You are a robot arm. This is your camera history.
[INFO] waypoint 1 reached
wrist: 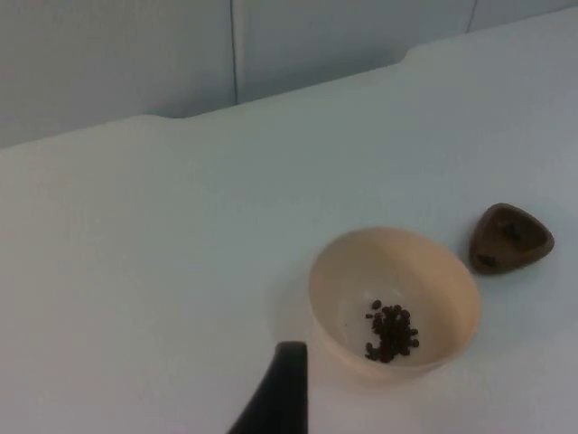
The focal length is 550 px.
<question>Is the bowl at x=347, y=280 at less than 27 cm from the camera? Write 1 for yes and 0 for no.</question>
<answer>0</answer>
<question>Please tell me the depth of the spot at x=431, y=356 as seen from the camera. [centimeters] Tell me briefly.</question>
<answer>49.8 cm from the camera.</answer>
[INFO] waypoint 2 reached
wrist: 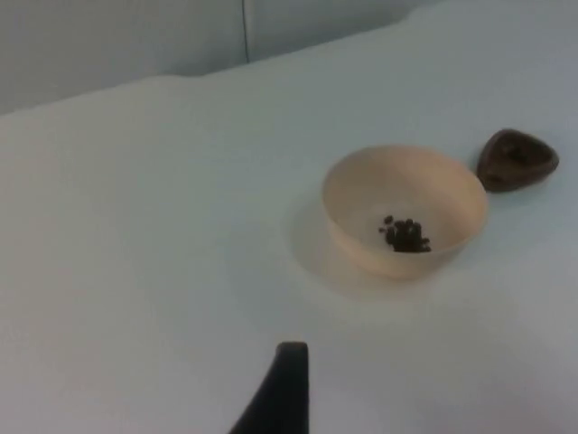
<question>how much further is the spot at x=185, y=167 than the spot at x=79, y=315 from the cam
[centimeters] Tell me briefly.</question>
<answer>The spot at x=185, y=167 sits 13.9 cm further back.</answer>
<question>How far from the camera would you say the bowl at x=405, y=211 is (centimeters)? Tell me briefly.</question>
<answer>It's 56.0 cm away.</answer>
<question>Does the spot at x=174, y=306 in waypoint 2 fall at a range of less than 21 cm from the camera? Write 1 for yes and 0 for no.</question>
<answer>0</answer>
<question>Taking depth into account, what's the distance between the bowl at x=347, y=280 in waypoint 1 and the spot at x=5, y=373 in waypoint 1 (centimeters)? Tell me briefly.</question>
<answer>Roughly 30.9 cm in a straight line.</answer>
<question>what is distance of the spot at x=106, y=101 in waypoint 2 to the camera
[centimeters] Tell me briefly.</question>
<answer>It's about 71.4 cm away.</answer>
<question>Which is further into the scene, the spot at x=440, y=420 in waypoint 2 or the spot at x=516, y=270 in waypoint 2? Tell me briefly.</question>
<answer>The spot at x=516, y=270 in waypoint 2.</answer>
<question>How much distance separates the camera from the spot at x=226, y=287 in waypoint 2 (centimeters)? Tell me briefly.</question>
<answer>About 50.4 cm.</answer>
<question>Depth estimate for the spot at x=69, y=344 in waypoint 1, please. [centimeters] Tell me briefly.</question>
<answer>It's about 49.6 cm away.</answer>
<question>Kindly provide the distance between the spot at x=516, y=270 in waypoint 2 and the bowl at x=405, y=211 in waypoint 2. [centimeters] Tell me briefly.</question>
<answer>Somewhere around 11.7 cm.</answer>
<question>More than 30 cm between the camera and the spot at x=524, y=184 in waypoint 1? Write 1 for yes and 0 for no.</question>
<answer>1</answer>
